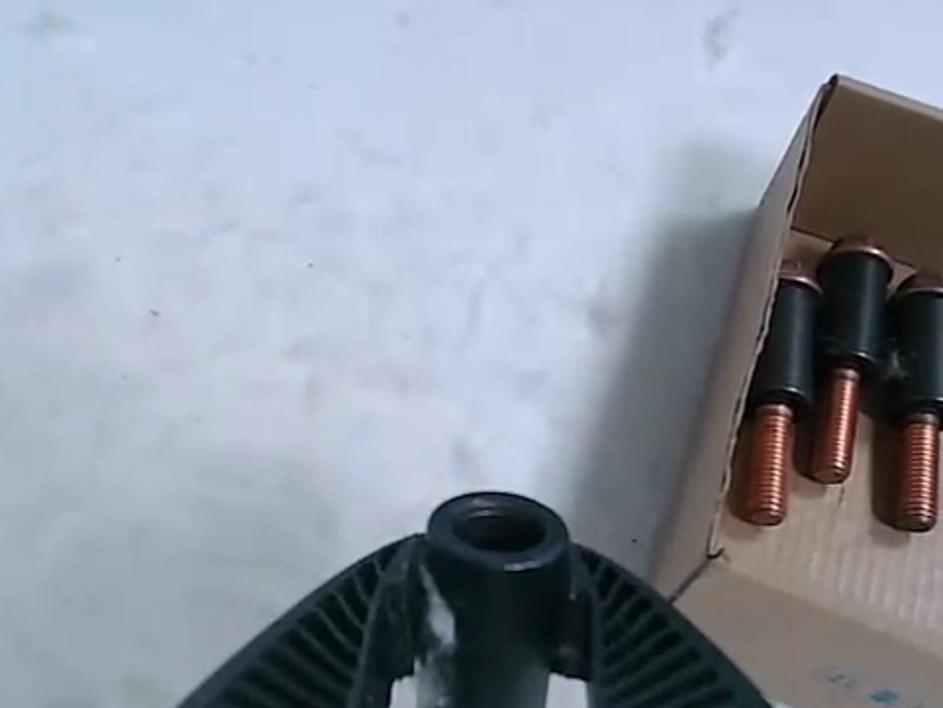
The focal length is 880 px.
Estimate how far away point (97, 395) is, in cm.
21.4
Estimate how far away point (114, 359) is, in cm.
21.9
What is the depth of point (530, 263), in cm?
25.3
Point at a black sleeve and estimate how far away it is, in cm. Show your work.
Location: (495, 638)
Edge pixels: (422, 628), (567, 641)
Size in the image = √((567 - 422)² + (641 - 628)²) = 146 px
Actual size ≈ 2.0 cm
Distance from the camera = focal length · actual size / size in the image = 880 · 2.0 / 146 = 12.1 cm
